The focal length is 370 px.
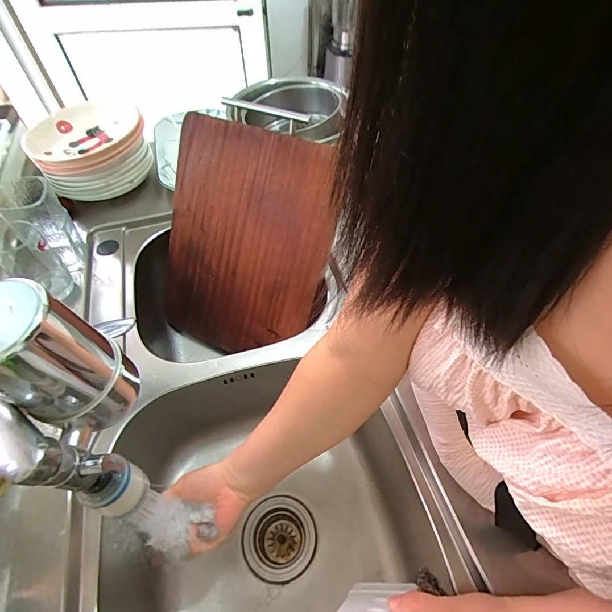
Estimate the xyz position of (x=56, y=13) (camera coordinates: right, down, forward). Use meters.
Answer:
(-0.822, -0.961, 1.213)

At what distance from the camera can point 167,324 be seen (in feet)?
2.465

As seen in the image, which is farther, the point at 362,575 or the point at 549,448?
the point at 362,575

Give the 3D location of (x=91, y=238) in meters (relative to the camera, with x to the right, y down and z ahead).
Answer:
(-0.396, -0.125, 0.682)

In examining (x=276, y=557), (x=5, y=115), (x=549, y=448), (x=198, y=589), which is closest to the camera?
(x=549, y=448)

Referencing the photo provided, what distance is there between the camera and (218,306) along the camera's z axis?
69.7 centimetres

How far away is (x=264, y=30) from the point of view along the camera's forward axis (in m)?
1.328

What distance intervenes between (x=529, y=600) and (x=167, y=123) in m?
0.975

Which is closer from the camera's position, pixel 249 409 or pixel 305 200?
pixel 305 200

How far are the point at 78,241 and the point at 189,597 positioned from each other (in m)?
0.567

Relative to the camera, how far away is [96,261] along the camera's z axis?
0.653 metres

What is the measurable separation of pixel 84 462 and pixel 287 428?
181 mm

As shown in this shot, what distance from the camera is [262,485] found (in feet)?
1.318

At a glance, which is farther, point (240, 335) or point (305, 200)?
point (240, 335)

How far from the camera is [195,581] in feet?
1.733

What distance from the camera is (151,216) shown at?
27.46 inches

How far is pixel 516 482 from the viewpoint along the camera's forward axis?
248 millimetres

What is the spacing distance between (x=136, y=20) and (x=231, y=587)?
1.565 metres

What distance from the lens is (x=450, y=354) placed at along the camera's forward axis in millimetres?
265

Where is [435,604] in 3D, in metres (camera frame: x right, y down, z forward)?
(0.115, 0.264, 0.327)

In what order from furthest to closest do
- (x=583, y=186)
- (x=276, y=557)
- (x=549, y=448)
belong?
1. (x=276, y=557)
2. (x=549, y=448)
3. (x=583, y=186)

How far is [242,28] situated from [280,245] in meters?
1.133

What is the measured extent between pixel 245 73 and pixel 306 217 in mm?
1392
